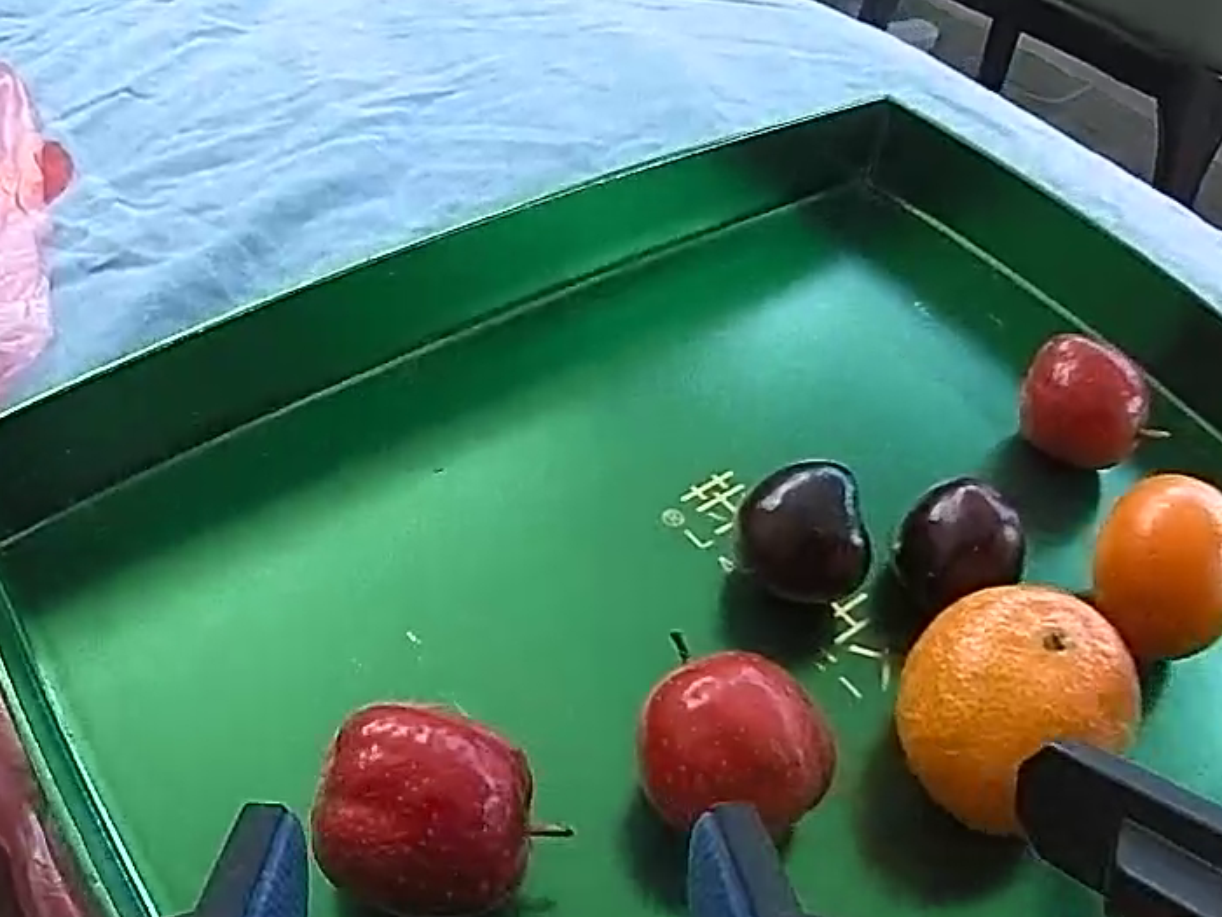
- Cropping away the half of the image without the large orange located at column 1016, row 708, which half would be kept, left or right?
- right
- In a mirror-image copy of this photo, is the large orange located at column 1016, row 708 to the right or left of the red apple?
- left
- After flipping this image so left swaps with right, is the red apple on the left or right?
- right
